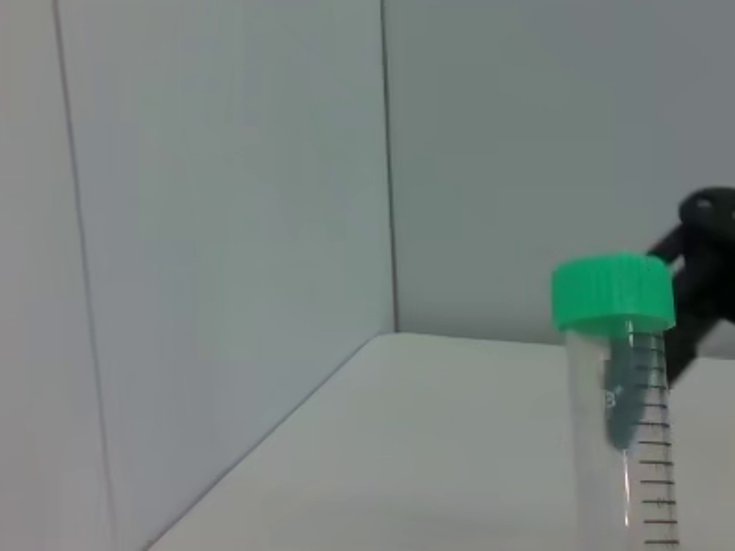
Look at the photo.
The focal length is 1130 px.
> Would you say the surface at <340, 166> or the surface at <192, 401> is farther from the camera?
the surface at <340, 166>
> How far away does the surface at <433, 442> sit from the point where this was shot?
approx. 71.1 cm
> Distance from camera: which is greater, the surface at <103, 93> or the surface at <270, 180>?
the surface at <270, 180>
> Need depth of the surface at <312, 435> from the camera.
approx. 72.6 cm
